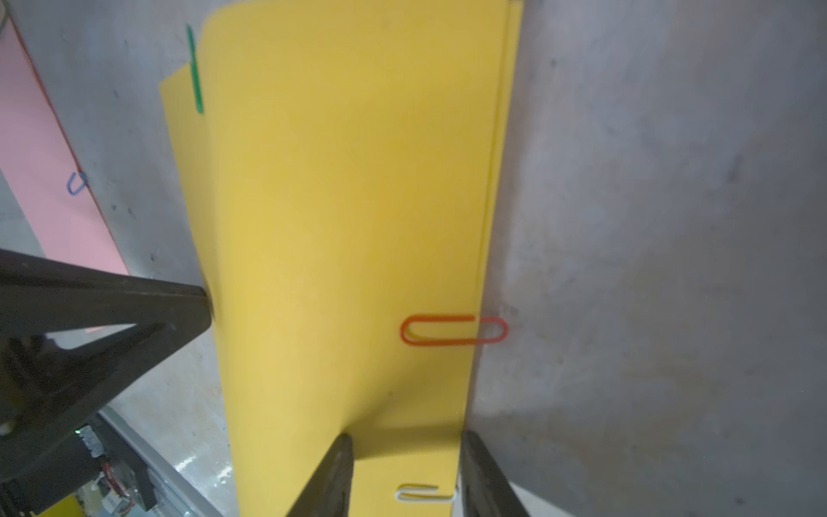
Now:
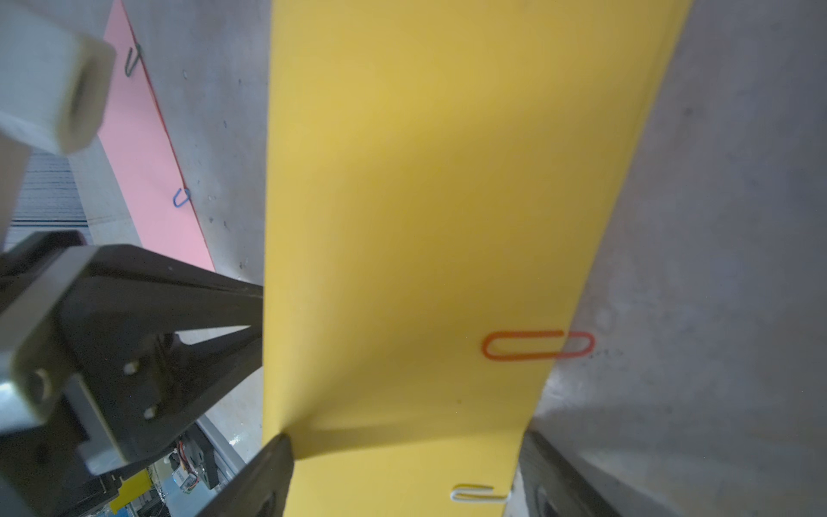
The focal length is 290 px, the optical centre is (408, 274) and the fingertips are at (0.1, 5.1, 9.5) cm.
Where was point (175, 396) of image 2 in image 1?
[43, 407]
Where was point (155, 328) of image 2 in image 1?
[10, 331]
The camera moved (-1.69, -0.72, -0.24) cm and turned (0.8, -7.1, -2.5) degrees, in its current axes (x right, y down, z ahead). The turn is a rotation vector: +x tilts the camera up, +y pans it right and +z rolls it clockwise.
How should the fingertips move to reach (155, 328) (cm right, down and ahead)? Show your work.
Same point in image 1: (10, 331)
Lens distortion: small
With the camera's turn undone = (10, 331) rotated by (-0.8, 7.1, 2.5) degrees = (96, 313)
Shift in x = 96 - 155 = -59 px
Pixels from centre = 96 - 408 = -312 px
Depth = (focal length × move right - pixels from centre × move ahead) / shift = (290 × (-1.69) - (-312) × (-0.24)) / (-59) = (-490.1 - 74.88) / (-59) = -564.98 / (-59) = 9.6 cm
Right of the camera ≈ -8.4 cm
Down from the camera ≈ 1.6 cm
Offset = (right, down, depth) - fingertips = (-8.4, 1.6, 9.6) - (0.1, 5.1, 9.5) = (-8.5, -3.5, 0.1) cm
Between the fingers? no
